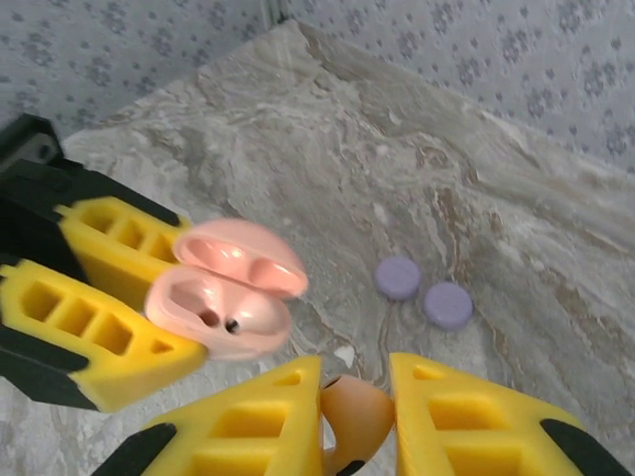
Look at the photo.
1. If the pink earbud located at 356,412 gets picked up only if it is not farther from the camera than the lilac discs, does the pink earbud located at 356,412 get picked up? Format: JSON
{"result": "yes"}
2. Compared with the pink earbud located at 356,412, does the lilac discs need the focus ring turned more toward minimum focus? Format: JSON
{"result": "no"}
